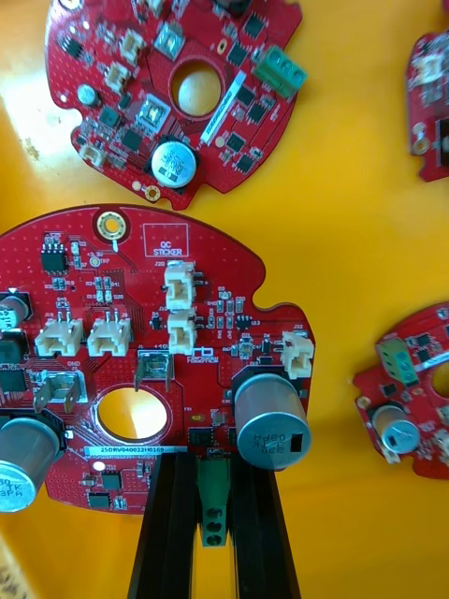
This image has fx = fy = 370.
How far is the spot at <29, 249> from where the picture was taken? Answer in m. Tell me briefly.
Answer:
Depth: 0.084 m.
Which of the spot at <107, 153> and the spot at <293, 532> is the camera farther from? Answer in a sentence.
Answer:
The spot at <293, 532> is the farther one.
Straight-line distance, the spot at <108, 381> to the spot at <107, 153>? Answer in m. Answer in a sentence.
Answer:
It's about 0.090 m.
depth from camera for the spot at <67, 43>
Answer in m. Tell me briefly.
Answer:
Somewhere near 0.127 m.
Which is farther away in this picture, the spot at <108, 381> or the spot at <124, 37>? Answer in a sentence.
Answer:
The spot at <124, 37> is farther.
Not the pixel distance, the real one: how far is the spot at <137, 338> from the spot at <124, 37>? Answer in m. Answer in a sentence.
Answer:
They're about 0.106 m apart.
